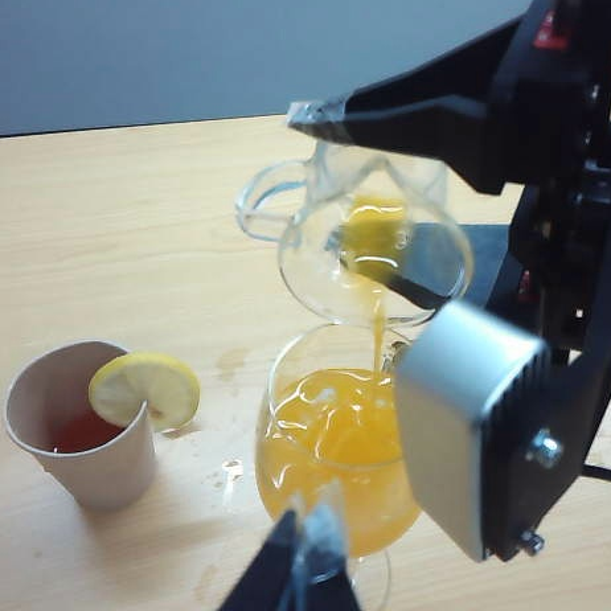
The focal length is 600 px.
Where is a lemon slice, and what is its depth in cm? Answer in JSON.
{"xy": [159, 380], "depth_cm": 32.9}
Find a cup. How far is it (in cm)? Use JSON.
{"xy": [106, 475], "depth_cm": 33.8}
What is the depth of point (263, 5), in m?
1.638
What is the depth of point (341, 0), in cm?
169.6
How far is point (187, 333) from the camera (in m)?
0.480
